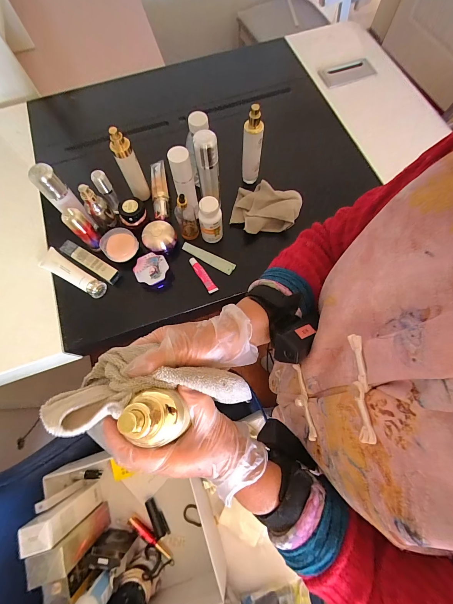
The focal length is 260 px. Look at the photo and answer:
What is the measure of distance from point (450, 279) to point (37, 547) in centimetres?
71.2

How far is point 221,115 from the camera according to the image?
0.792 meters

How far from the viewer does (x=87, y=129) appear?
86.7cm

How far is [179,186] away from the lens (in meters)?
0.551

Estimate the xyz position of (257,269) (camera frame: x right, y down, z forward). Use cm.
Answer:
(7.3, -7.6, 62.2)

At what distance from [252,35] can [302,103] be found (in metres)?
1.095

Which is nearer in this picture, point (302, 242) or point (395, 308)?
point (395, 308)

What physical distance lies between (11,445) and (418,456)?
47.72 inches

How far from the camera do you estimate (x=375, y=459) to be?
199mm

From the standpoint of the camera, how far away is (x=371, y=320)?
8.75 inches

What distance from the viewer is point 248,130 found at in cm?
56.1

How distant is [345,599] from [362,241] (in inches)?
12.58

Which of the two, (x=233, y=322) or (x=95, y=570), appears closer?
(x=233, y=322)

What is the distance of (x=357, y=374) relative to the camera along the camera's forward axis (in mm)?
217

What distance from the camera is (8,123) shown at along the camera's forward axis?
83.9cm

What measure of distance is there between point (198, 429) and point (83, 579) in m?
0.556

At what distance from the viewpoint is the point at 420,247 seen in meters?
0.201

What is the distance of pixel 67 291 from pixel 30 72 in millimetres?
1019

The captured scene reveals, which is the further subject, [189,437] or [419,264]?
[189,437]

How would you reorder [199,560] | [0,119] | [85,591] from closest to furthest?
[85,591]
[199,560]
[0,119]

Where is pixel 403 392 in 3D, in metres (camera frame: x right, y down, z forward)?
(0.124, 0.063, 0.185)

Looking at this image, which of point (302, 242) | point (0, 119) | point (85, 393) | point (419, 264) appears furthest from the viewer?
point (0, 119)

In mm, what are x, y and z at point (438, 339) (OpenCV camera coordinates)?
(127, 23, 159)
